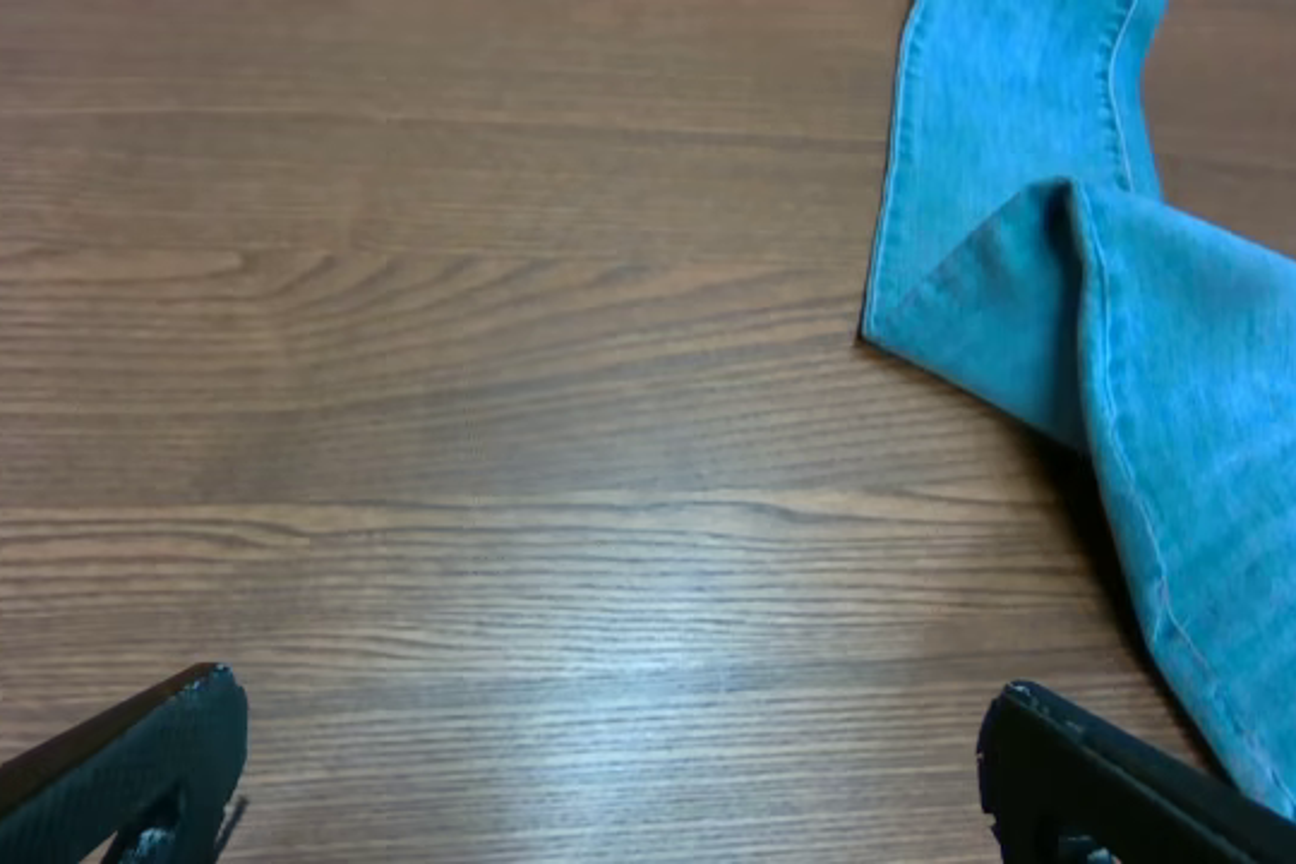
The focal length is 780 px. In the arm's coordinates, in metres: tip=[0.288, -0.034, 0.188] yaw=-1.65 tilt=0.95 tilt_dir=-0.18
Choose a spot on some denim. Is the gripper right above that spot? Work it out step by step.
Denim: pixel (1170, 346)
Going straight down, the gripper lands at: (529, 794)
Error right in the image ≈ 0.254 m
Error up in the image ≈ 0.173 m
Image right, in the arm's axes = (cos(yaw), sin(yaw)) = (cos(-1.65), sin(-1.65)) = (-0.079, -0.997)
Image up, in the arm's axes = (-sin(yaw), cos(yaw)) = (0.997, -0.079)
Move = error right × image right + error up × image up = 0.254 × (-0.079, -0.997) + 0.173 × (0.997, -0.079) = (0.152, -0.267) m
New position = tip + move = (0.288, -0.034) + (0.152, -0.267) = (0.440, -0.301) m
Distance to move = √(0.152² + (-0.267)²) = 0.307 m
Lined up (within 0.02 m)? 0.307 ≥ 0.02, so no
